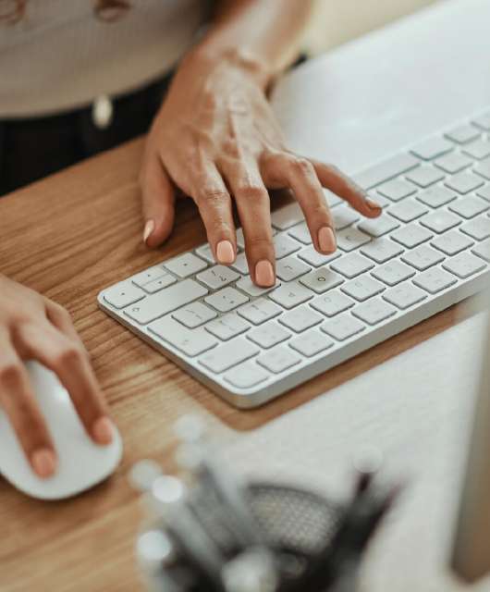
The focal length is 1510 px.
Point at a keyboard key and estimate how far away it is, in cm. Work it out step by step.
Pixel: (165, 302)
Opposite edges: (128, 316), (202, 286)
Size in the image = sqrt((202 - 128)**2 + (316 - 286)**2) = 80 px
Real size ~ 4.3 cm
Distance from the camera = focal length * real size / size in the image = 1510 * 4.3 / 80 = 81.2 cm
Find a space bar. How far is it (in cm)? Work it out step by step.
Pixel: (385, 170)
Opposite edges: (356, 182), (416, 158)
Size in the image = sqrt((416 - 356)**2 + (182 - 158)**2) = 65 px
Real size ~ 3.9 cm
Distance from the camera = focal length * real size / size in the image = 1510 * 3.9 / 65 = 90.6 cm
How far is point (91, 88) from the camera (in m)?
1.137
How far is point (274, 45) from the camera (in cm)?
106.8
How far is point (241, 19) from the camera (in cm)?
107.9
